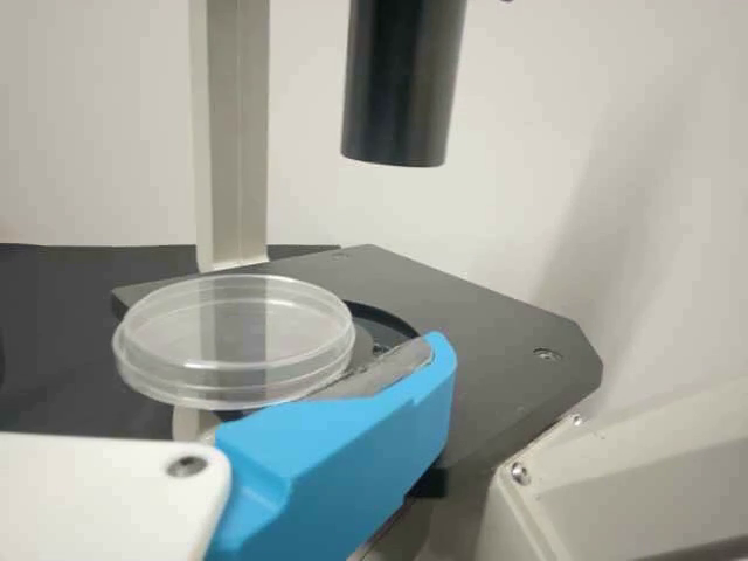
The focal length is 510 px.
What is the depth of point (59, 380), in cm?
49.9
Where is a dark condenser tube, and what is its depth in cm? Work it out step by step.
Location: (403, 41)
Endpoints: (346, 76), (453, 84)
Apparent size = √((453 - 346)² + (84 - 76)²) = 107 px
Real size ≈ 4.0 cm
Distance from the camera = focal length × real size / apparent size = 510 × 4.0 / 107 = 19.1 cm
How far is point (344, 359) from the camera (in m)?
0.190
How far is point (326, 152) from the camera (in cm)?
60.6
